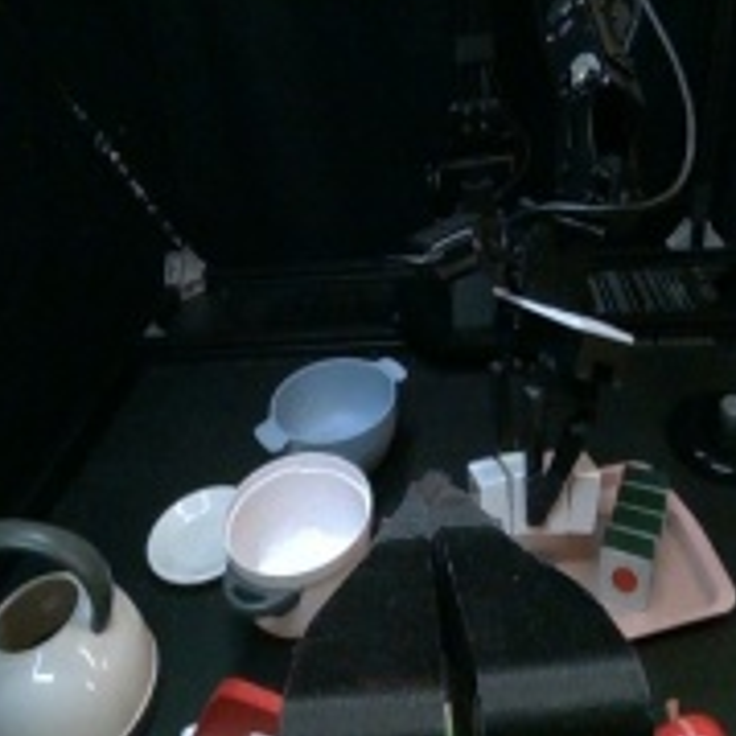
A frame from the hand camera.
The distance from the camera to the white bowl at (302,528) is 548 mm.
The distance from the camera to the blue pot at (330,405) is 718 mm.
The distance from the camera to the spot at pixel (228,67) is 975 mm.
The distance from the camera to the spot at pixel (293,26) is 945 mm.
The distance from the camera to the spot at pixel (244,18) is 942 mm.
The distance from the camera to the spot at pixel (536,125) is 897 mm.
